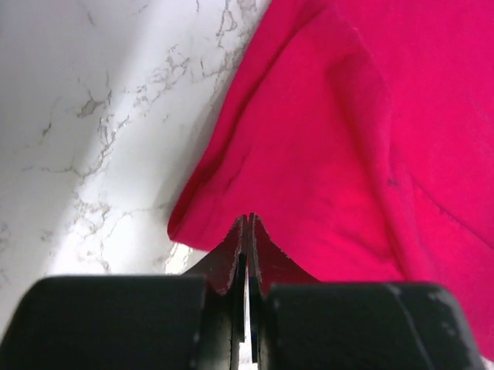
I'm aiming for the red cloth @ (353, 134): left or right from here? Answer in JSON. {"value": "right"}
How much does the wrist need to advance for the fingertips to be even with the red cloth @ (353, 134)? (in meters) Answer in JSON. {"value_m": 0.068}
